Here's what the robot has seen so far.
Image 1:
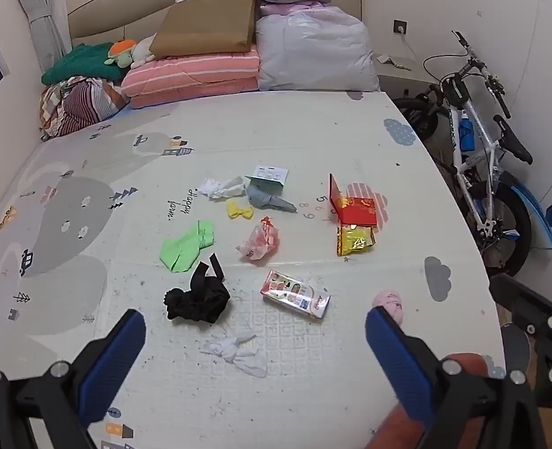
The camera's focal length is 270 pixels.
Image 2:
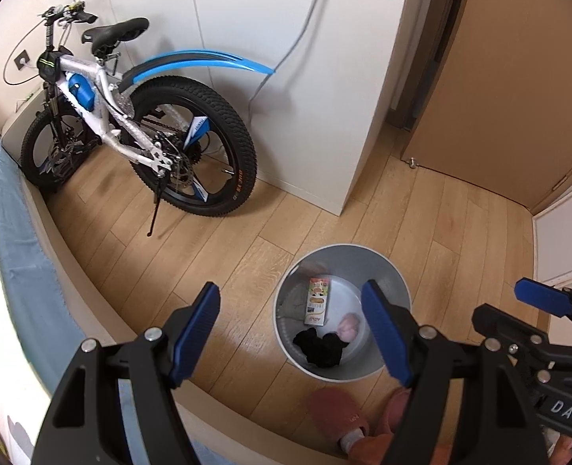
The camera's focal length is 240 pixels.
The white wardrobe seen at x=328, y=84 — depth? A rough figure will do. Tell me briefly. Roughly 36 centimetres from the viewpoint.
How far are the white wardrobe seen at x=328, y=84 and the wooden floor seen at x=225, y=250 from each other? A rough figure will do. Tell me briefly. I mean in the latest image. The distance is about 51 centimetres.
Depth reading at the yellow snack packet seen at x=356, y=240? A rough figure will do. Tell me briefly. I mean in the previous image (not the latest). Estimated at 55 centimetres.
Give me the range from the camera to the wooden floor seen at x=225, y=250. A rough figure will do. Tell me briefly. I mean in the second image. The wooden floor seen at x=225, y=250 sits about 68 centimetres away.
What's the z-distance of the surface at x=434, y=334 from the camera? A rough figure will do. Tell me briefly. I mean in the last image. 7 centimetres or so.
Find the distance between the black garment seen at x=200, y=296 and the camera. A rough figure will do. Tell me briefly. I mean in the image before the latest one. The black garment seen at x=200, y=296 sits about 45 centimetres away.
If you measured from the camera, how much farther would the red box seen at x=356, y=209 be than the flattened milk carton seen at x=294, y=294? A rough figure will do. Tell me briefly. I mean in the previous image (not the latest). Approximately 16 centimetres.
